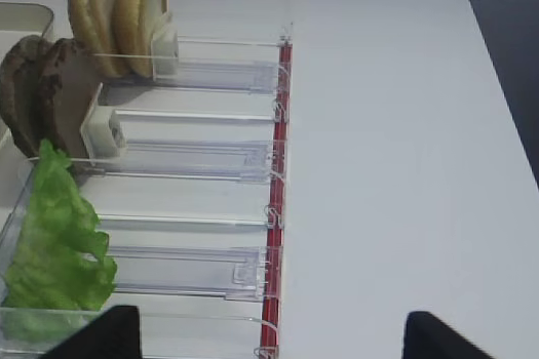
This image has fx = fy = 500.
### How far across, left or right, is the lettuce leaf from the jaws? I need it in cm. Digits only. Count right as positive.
-11.7

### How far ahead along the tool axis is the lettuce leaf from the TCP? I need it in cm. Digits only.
14.6

